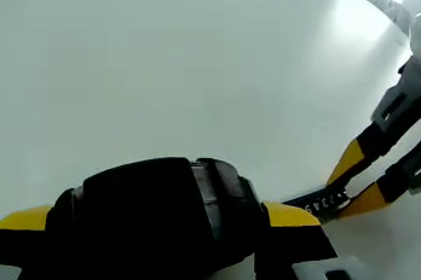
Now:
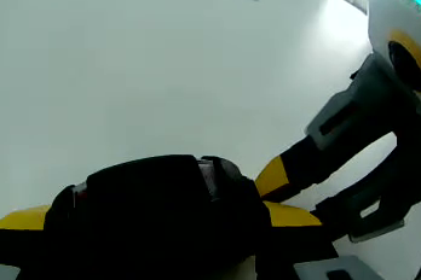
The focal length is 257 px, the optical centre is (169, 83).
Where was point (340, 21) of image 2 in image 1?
[354, 15]
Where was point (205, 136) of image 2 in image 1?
[218, 134]
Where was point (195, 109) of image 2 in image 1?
[205, 108]
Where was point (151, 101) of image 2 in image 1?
[161, 102]
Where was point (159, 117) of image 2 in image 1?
[169, 117]
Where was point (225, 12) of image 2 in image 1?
[236, 10]
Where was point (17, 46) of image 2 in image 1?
[27, 50]
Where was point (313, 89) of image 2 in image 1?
[326, 86]
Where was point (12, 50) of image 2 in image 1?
[22, 54]
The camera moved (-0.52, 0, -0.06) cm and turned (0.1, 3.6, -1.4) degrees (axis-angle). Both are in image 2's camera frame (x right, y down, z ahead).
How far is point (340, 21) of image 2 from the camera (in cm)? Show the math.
In image 1: (354, 15)
Lens distortion: too large to triangulate
Estimated depth ≈ 74.5 cm
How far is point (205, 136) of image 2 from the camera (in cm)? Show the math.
In image 1: (218, 134)
Lens distortion: small
Without the rotation = (218, 134) rotated by (-0.1, -3.6, 1.4) degrees = (200, 135)
Parallax in x = 200 − 205 = -5 px, too small to triangulate
Estimated depth ≈ 20.1 cm
